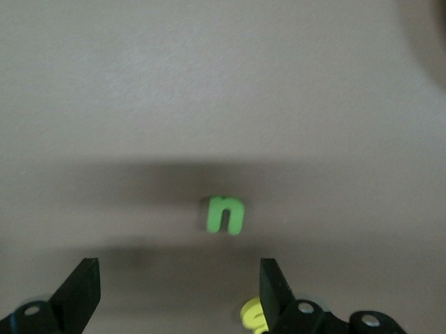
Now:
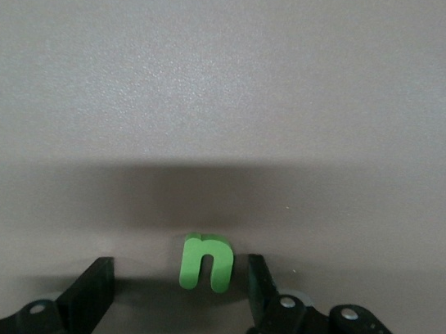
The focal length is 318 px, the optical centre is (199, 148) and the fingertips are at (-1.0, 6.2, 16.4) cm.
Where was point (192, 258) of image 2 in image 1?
[216, 211]
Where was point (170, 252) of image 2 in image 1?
[199, 208]
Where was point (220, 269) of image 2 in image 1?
[235, 218]
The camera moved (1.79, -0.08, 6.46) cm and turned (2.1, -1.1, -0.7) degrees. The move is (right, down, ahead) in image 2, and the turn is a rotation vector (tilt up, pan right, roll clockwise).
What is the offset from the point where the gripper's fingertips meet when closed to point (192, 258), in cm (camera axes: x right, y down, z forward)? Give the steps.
Same point in image 1: (216, 211)
Lens distortion: small
Corrected for the turn = (216, 211) rotated by (-2.1, 1.1, 0.7) degrees = (221, 224)
Shift in y = 224 - 258 = -34 px
Pixels from centre = 224 - 148 = 76 px
Depth = (focal length * move down - pixels from centre * move ahead) / shift = (318 * (-0.08) - 76 * 6.46) / (-34) = (-25.44 - 490.96) / (-34) = -516.4 / (-34) = 15.2 cm
Right of the camera = (x - centre x) * depth / focal length = (192 - 199) * 15.2 / 318 = -0.3 cm
Down from the camera = (y - centre y) * depth / focal length = (258 - 148) * 15.2 / 318 = 5.3 cm
From the fingertips = (right, down, depth) - fingertips = (-0.3, 5.3, 15.2) - (-1.0, 6.2, 16.4) = (0.7, -0.9, -1.2) cm
Would the fingertips close on that exact spot? maybe
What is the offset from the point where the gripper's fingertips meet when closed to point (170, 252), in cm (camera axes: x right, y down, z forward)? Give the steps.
Same point in image 1: (199, 208)
Lens distortion: small
Corrected for the turn = (199, 208) rotated by (-2.1, 1.1, 0.7) degrees = (204, 220)
Shift in x = 204 - 170 = 34 px
Pixels from centre = 204 - 199 = 5 px
Depth = (focal length * move right - pixels from centre * move ahead) / shift = (318 * 1.79 - 5 * 6.46) / 34 = (569.22 - 32.3) / 34 = 536.92 / 34 = 15.8 cm
Right of the camera = (x - centre x) * depth / focal length = (170 - 199) * 15.8 / 318 = -1.4 cm
Down from the camera = (y - centre y) * depth / focal length = (252 - 148) * 15.8 / 318 = 5.2 cm
From the fingertips = (right, down, depth) - fingertips = (-1.4, 5.2, 15.8) - (-1.0, 6.2, 16.4) = (-0.4, -1.0, -0.6) cm
Would the fingertips close on that exact spot? maybe
